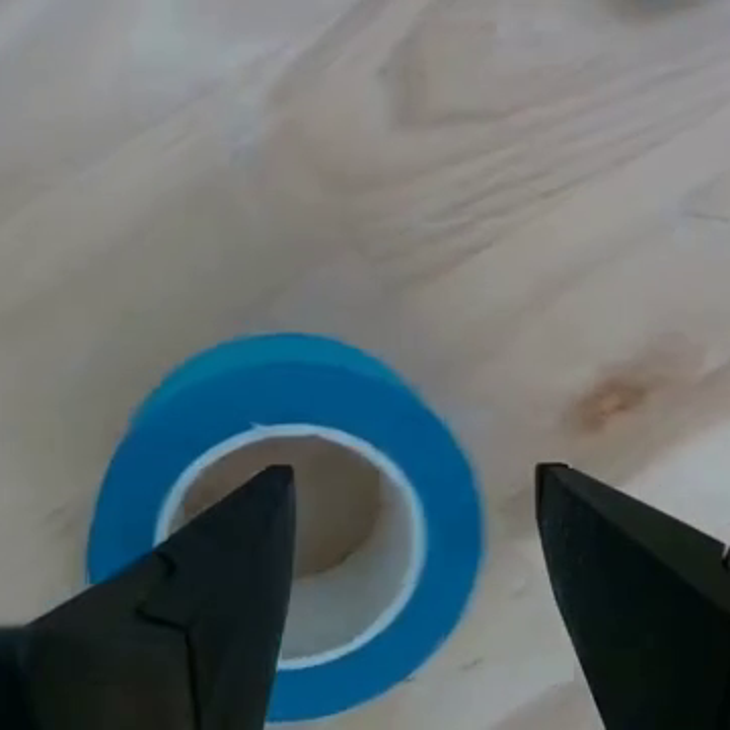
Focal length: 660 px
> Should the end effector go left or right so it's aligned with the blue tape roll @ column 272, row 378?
left
